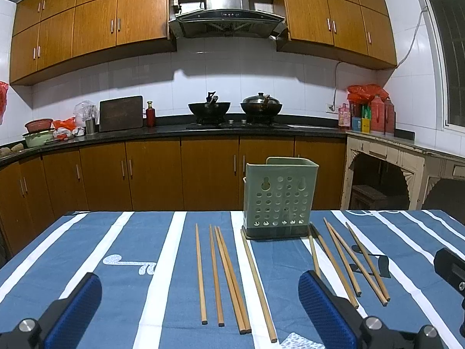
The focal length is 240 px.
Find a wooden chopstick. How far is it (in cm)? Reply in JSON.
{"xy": [250, 259], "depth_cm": 38.1}
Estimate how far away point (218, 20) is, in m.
1.322
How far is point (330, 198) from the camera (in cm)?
160.0
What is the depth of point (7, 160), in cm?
118.6
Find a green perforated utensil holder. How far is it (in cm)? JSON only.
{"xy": [278, 193], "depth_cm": 40.9}
